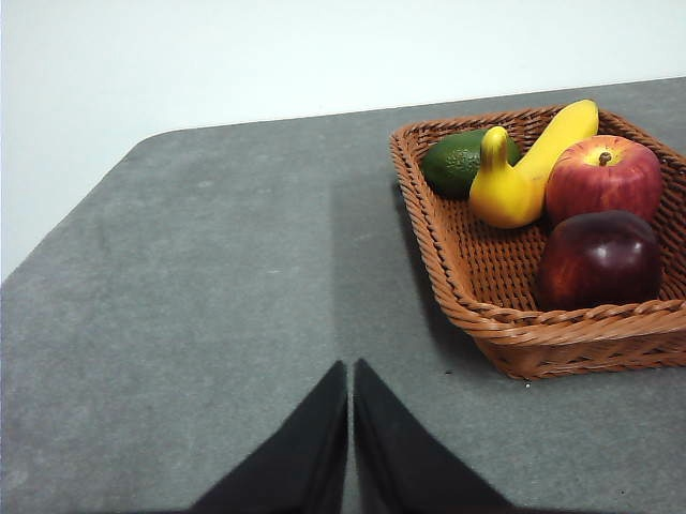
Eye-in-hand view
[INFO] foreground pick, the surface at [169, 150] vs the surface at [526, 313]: The surface at [526, 313]
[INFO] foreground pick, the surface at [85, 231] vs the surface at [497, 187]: The surface at [497, 187]
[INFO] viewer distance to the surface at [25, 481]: 24.1 centimeters
